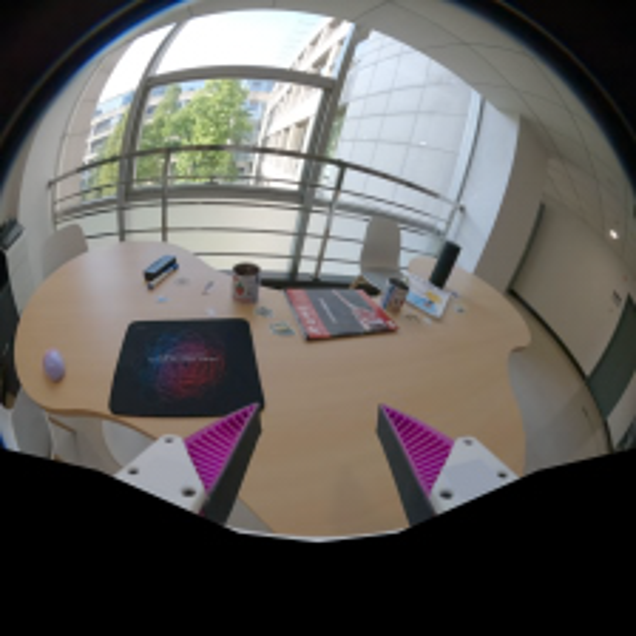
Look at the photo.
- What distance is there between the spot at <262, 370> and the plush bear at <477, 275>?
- I'd need a view that shows the plush bear, and this one doesn't.
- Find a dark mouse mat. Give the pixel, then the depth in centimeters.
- <188, 364>, 41.9 centimetres
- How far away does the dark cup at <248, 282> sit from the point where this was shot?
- about 57.8 centimetres
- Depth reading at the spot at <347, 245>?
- about 211.4 centimetres
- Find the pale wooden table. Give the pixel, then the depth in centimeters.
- <313, 398>, 43.3 centimetres
